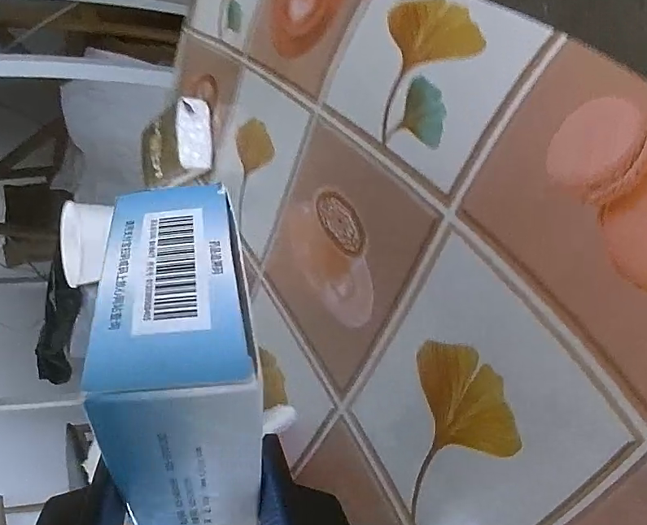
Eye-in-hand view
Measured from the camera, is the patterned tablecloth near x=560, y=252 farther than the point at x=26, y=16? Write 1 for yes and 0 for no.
0
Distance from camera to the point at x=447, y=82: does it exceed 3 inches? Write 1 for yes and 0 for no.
1
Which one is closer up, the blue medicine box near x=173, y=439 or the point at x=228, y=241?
The blue medicine box near x=173, y=439.
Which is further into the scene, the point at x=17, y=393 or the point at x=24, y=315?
The point at x=24, y=315.
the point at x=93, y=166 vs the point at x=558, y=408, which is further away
The point at x=93, y=166.
